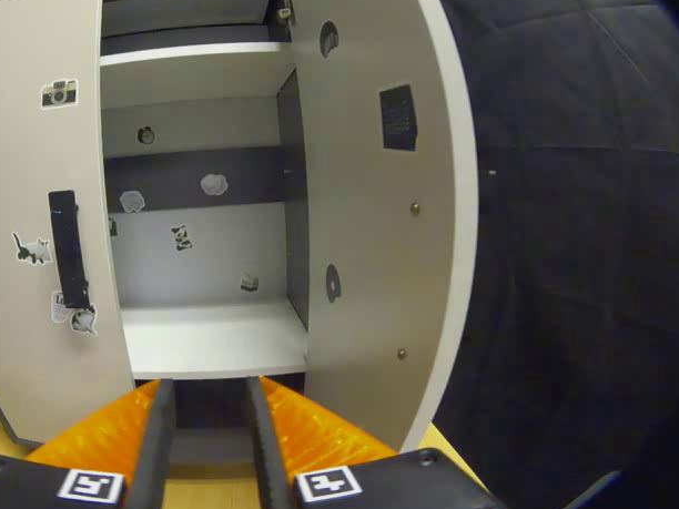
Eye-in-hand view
Input: Need depth of the point at (182, 477) from the camera.
Output: 0.496 meters
Input: Would the point at (357, 150) be farther from the viewpoint than the point at (263, 336)?
Output: no
Input: Which is nearest the camera out of the point at (80, 87) and the point at (407, 328)?
Output: the point at (407, 328)
